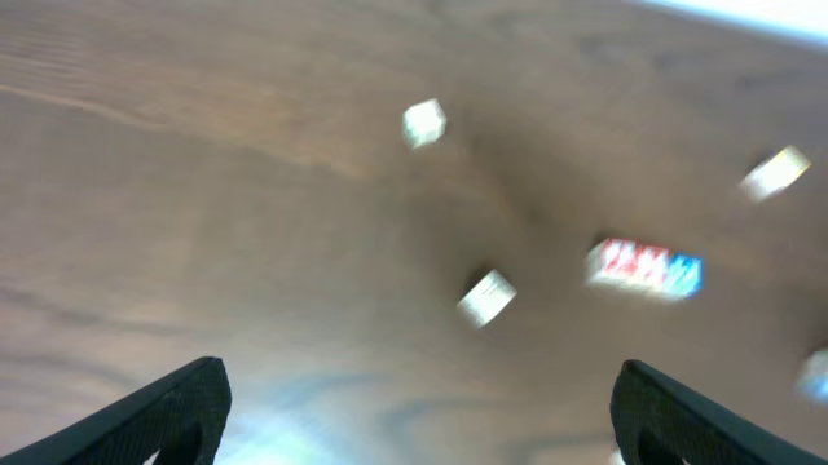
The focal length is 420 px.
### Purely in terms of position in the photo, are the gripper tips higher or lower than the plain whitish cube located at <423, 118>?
Lower.

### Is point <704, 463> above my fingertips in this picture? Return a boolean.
False.

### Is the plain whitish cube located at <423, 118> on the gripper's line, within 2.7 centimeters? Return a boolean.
True

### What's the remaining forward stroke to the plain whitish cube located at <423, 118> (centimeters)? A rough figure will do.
36 centimeters.

